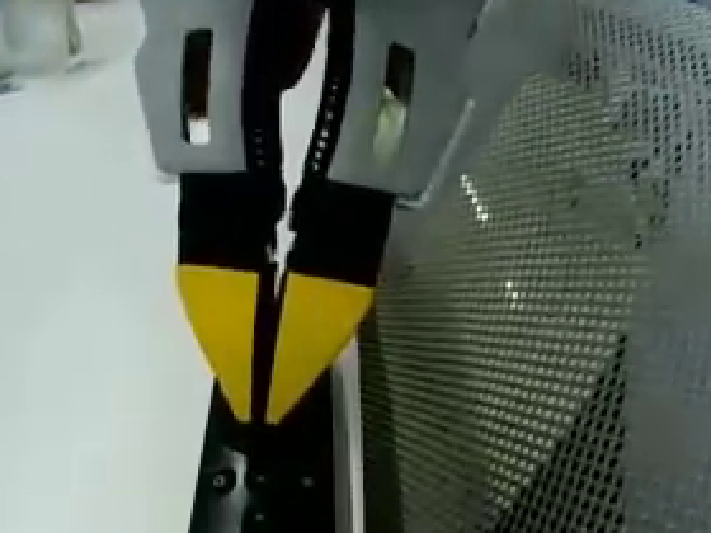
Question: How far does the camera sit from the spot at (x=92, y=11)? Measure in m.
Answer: 1.054 m

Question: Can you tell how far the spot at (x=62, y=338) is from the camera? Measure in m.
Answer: 0.187 m

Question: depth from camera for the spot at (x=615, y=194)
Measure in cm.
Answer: 17.2 cm

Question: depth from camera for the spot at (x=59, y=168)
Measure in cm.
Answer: 31.6 cm

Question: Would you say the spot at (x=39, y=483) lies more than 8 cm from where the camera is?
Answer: Yep

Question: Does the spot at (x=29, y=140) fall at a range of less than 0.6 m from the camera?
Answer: Yep

